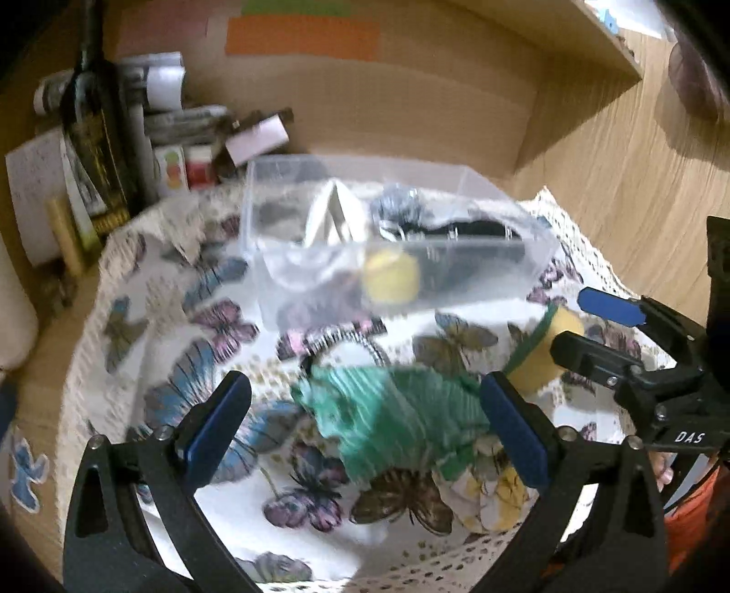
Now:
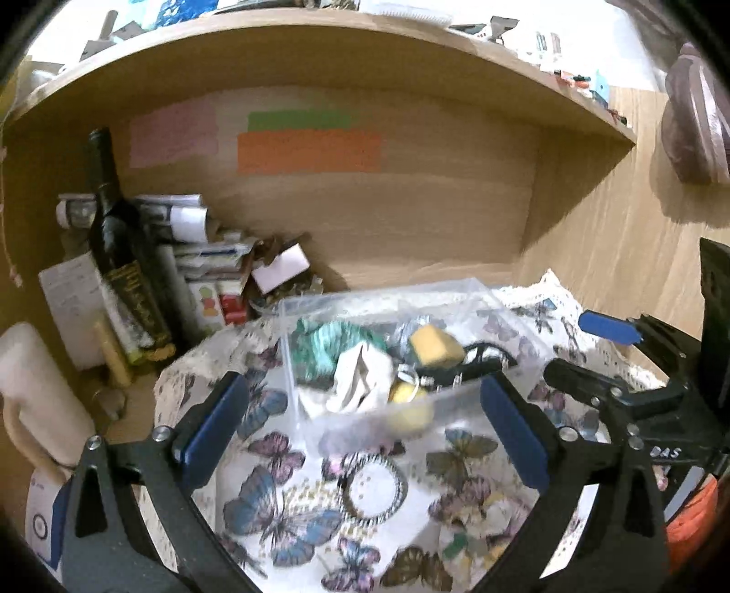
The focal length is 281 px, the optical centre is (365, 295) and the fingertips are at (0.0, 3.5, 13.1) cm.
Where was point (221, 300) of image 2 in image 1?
[187, 168]
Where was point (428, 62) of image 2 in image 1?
out of view
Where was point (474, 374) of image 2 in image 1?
[471, 231]
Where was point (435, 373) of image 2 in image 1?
[425, 228]
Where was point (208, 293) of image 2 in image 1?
[174, 158]
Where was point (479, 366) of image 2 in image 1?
[476, 225]
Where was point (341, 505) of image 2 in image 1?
[300, 392]
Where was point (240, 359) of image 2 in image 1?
[199, 226]
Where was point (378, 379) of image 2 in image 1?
[355, 230]
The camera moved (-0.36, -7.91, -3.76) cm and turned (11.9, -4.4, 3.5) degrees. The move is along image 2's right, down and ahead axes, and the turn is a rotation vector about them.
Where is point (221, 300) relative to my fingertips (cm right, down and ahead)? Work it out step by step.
Match in image 1: (187, 168)
Lens distortion: too large to triangulate
Depth: about 31.3 cm
Right of the camera: about -17.7 cm
Down from the camera: about 0.7 cm
Offset = (right, down, depth) - fingertips = (-17.7, 0.7, 31.3) - (0.0, 3.5, 13.1) = (-17.7, -2.8, 18.2) cm
Would the fingertips close on that exact spot? no
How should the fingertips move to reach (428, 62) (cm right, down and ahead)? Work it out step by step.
Match in image 1: out of view, so can't triangulate
Depth: about 18.4 cm
Right of the camera: about 5.7 cm
Down from the camera: about -21.1 cm
Offset = (right, down, depth) - fingertips = (5.7, -21.1, 18.4) - (0.0, 3.5, 13.1) = (5.7, -24.6, 5.3) cm
Would the fingertips close on that exact spot? no
